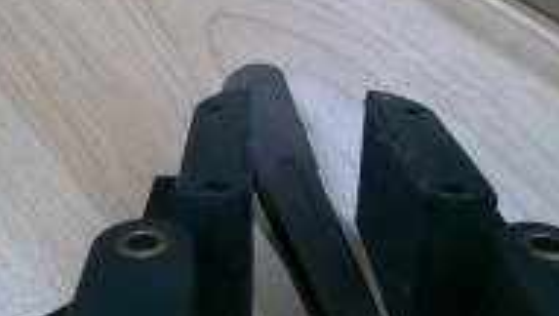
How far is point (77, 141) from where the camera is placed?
129mm

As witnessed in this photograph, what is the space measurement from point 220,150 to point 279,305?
3.2cm

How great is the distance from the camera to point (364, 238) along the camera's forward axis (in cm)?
9.4

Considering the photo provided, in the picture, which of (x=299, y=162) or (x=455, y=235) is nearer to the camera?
(x=455, y=235)

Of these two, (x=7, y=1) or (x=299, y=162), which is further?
(x=7, y=1)

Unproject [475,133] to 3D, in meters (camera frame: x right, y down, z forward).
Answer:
(0.038, -0.005, 0.125)

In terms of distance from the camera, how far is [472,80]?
132 millimetres

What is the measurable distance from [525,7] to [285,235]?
0.267ft

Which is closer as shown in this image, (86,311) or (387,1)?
(86,311)

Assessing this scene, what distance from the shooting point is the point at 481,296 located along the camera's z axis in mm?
71

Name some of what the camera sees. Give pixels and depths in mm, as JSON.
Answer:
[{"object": "thin black strip", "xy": [302, 212], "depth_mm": 101}]

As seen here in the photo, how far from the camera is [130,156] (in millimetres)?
126

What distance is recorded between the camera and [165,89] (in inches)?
5.28

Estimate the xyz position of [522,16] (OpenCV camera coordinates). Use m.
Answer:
(0.053, -0.031, 0.139)

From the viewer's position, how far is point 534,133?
12.5 cm

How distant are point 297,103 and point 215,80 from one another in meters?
0.019

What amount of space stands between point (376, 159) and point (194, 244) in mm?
30

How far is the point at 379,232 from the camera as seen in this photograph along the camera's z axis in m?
0.088
